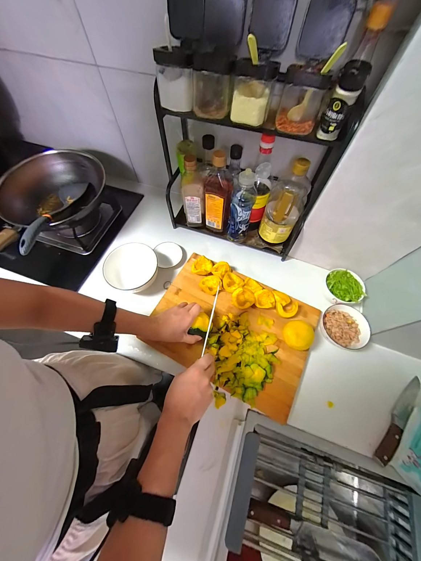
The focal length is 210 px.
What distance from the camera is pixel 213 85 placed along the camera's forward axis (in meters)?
0.381

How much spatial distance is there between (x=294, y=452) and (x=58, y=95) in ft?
4.060

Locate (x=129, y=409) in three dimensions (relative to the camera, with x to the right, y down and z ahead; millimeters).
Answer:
(-147, 232, 372)

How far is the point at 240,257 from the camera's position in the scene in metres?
0.686

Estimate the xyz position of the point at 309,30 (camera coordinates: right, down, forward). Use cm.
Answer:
(16.4, -41.7, 34.4)

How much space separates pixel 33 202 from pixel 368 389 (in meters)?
1.102

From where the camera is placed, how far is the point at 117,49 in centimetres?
53.2

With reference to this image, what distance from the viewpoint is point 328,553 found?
448mm

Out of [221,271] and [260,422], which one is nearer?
[260,422]

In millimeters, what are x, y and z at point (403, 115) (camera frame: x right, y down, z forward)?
(277, -236, 295)

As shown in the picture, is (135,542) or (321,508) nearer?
(135,542)

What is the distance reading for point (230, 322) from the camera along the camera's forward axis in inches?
21.51

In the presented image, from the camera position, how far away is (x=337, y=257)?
58.4 centimetres

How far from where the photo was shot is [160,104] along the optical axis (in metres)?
0.433

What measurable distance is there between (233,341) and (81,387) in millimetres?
325

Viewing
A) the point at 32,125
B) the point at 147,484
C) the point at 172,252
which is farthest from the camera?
the point at 32,125

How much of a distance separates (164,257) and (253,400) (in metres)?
0.473

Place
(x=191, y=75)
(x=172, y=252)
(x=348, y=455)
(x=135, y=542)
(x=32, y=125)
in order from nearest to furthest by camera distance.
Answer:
(x=135, y=542) → (x=191, y=75) → (x=348, y=455) → (x=172, y=252) → (x=32, y=125)

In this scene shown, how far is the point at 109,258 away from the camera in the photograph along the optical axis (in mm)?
596

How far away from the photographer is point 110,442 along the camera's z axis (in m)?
0.315

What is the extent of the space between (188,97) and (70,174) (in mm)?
504

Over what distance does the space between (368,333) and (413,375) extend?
15.4cm

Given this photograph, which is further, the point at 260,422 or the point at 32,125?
the point at 32,125
